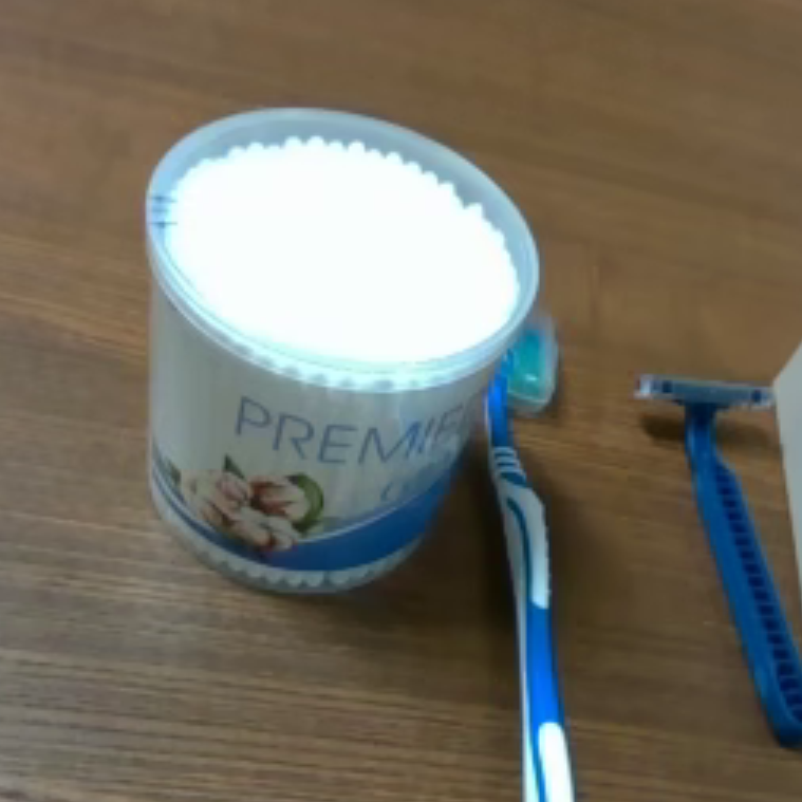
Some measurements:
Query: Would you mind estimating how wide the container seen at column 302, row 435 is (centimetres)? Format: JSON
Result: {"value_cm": 7.1}
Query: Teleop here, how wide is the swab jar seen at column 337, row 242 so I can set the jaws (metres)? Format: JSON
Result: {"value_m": 0.071}
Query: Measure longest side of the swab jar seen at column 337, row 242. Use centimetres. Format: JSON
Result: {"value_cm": 10.8}
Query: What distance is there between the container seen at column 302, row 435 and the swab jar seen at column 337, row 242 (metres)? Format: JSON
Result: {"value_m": 0.041}
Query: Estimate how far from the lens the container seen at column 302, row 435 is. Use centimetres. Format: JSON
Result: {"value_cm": 20.1}
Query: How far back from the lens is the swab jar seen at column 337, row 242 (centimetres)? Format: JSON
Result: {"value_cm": 21.0}
